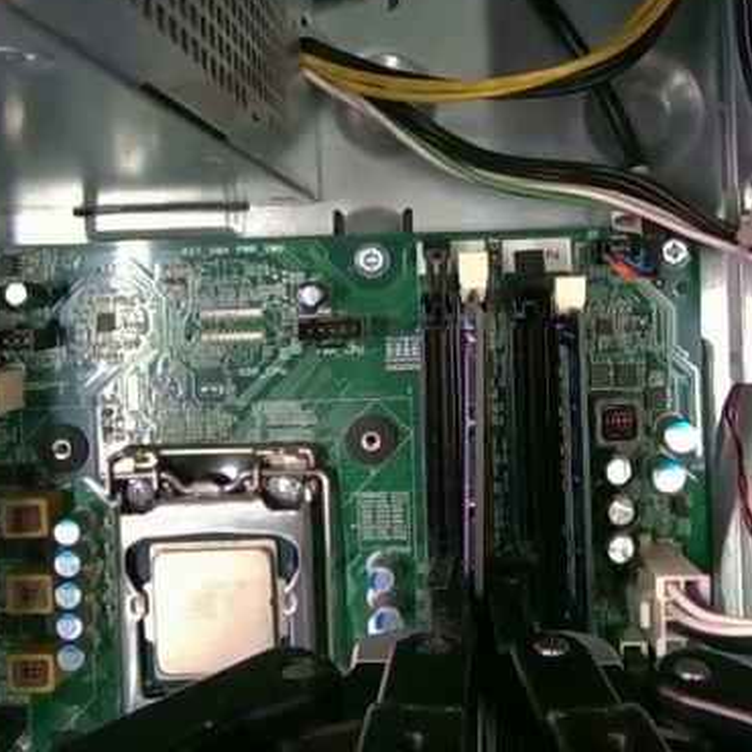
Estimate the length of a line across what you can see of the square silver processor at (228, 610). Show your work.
True size ≈ 3.0 cm
Edge pixels: (149, 610), (277, 610)
Apparent size = 277 − 149 = 128 px
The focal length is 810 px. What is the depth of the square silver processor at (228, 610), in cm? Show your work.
Distance from the camera = focal length × true size / apparent size = 810 × 3.0 / 128 = 19.0 cm
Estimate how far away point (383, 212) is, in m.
0.202
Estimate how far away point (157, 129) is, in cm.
10.0
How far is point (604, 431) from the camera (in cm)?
18.5
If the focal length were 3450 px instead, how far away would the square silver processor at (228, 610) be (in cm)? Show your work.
Distance from the camera = focal length × true size / apparent size = 3450 × 3.0 / 128 = 80.9 cm
